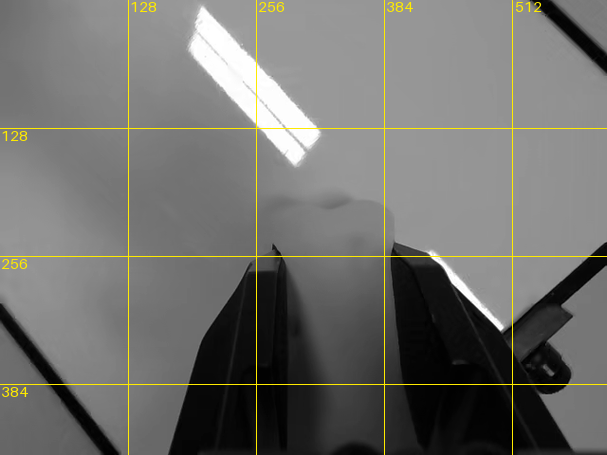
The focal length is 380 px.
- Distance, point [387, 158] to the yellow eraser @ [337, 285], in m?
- 0.047m.
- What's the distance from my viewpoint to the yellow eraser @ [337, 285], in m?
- 0.090m.
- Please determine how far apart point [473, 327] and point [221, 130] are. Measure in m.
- 0.090m.
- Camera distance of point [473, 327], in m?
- 0.065m.
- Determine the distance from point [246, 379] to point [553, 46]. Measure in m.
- 0.132m.
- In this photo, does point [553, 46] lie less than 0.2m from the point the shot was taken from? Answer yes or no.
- Yes.
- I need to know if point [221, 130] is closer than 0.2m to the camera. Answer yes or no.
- Yes.
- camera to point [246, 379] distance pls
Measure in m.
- 0.061m.
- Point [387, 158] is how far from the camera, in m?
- 0.115m.
